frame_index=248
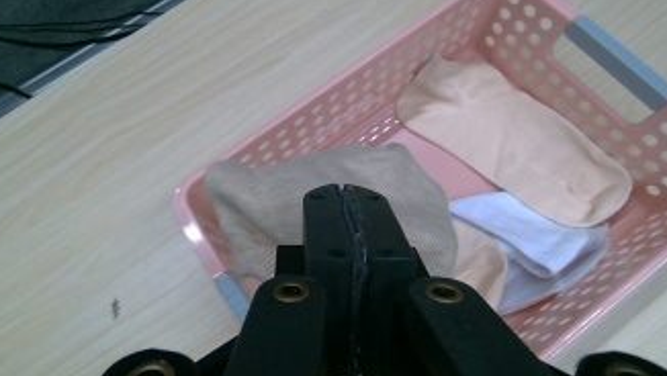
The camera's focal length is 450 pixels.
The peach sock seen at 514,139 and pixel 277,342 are thirty-five centimetres apart.
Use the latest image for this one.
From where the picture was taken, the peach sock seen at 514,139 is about thirty-seven centimetres away.
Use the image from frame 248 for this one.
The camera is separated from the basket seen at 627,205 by thirty-five centimetres.
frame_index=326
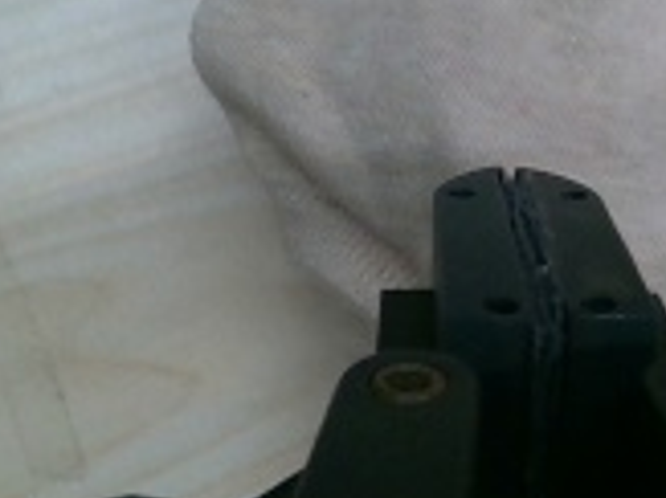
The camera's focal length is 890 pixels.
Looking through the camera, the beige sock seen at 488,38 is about fourteen centimetres away.
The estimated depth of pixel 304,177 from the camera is fifteen centimetres.
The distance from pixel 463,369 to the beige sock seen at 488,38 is eight centimetres.
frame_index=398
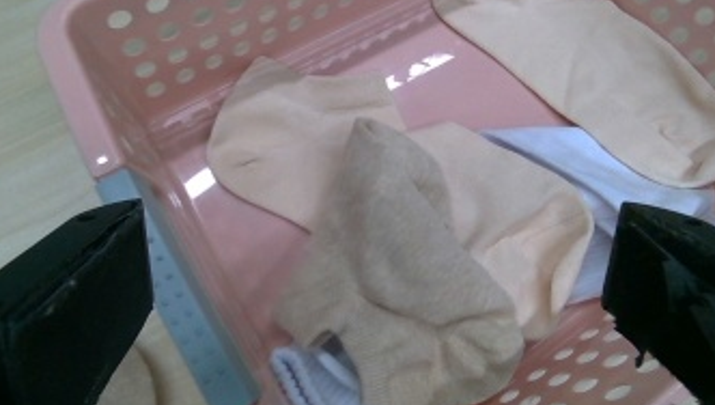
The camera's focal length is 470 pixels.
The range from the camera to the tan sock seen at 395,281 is eighteen centimetres.
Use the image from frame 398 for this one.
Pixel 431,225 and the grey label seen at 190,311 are ten centimetres apart.
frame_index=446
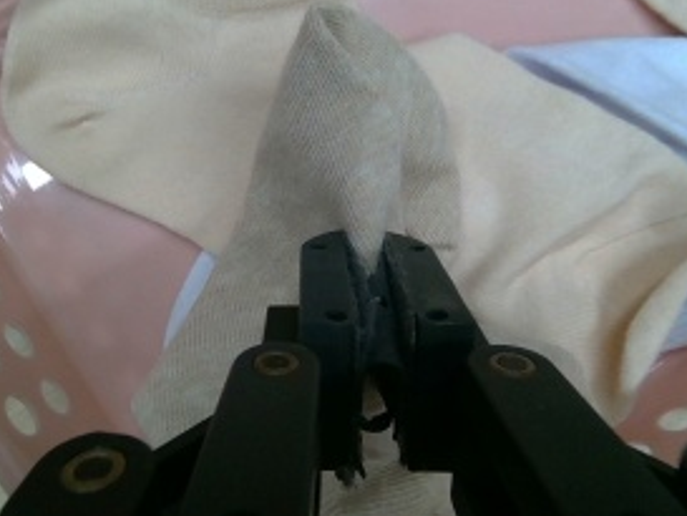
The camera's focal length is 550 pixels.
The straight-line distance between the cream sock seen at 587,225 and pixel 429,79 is five centimetres.
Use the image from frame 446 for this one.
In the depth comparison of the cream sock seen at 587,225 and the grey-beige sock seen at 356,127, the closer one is the grey-beige sock.
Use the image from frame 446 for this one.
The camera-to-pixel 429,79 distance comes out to thirteen centimetres.
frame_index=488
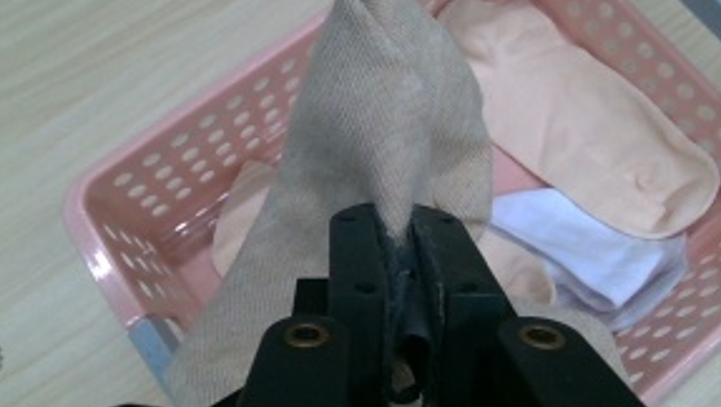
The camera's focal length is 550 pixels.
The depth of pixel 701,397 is twenty-nine centimetres.
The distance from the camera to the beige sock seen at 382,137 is nine centimetres.
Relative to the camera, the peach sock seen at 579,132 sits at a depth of thirty-two centimetres.
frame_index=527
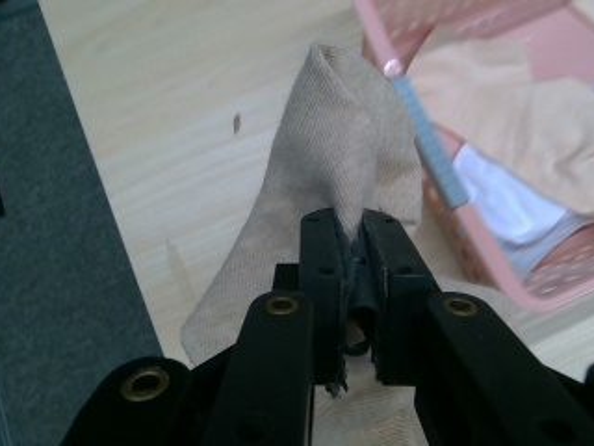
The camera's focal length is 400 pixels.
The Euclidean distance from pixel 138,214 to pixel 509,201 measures twenty-seven centimetres.
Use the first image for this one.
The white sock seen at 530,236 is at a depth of thirty-two centimetres.
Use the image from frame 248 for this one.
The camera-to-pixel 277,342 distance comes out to six centimetres.
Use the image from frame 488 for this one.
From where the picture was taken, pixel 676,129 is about thirty-one centimetres away.
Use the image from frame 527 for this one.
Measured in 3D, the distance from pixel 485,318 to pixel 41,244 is one hundred twelve centimetres.
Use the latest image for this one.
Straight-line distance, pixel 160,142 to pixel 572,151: thirty centimetres.
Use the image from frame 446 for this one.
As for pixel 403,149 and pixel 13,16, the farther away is pixel 13,16.
